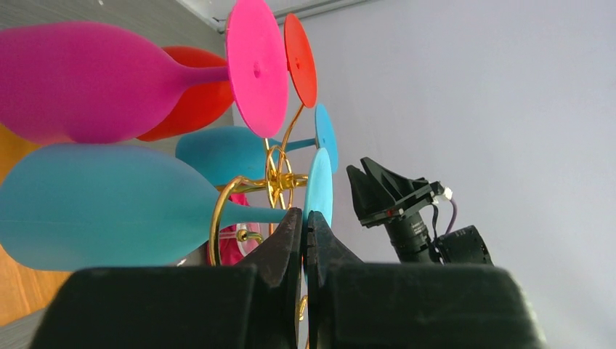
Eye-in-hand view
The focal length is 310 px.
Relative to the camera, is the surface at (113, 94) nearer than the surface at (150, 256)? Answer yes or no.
No
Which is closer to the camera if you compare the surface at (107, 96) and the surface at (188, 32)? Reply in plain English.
The surface at (107, 96) is closer.
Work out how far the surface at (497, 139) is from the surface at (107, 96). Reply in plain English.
About 79.2 cm apart.
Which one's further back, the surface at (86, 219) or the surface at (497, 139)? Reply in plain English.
The surface at (497, 139), it's more distant.
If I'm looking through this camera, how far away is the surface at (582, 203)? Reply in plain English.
The camera is 69.3 cm from the surface at (582, 203).
